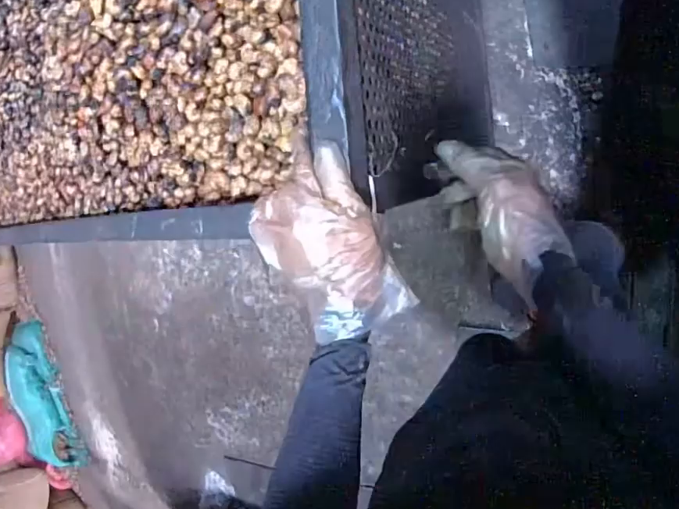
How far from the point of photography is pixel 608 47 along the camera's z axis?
103.0 cm

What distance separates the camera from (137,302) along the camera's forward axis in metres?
2.17

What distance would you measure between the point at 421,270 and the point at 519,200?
39.02 inches

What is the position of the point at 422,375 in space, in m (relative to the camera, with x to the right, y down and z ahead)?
(0.270, 0.395, 1.516)

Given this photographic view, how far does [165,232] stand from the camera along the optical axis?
58.9cm

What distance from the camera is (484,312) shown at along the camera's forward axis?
1.41 meters

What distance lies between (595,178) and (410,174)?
823 millimetres

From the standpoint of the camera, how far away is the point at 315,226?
0.41 metres

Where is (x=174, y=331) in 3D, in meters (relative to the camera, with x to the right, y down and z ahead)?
(-0.753, 0.344, 2.067)

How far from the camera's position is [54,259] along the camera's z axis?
8.378ft

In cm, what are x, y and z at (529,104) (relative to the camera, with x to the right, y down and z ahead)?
(50.1, -40.4, 116.2)

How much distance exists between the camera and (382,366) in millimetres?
1549

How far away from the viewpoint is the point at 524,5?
1.11 meters

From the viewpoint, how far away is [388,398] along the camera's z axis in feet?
5.17
